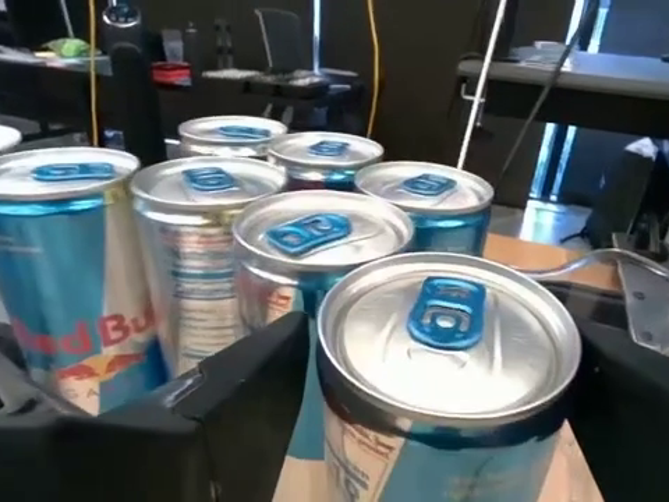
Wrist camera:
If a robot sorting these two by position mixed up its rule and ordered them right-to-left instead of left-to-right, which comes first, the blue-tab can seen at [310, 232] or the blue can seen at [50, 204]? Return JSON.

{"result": "the blue-tab can"}

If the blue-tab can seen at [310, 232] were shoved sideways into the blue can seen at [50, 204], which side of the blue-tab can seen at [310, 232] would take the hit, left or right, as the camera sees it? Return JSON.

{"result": "left"}

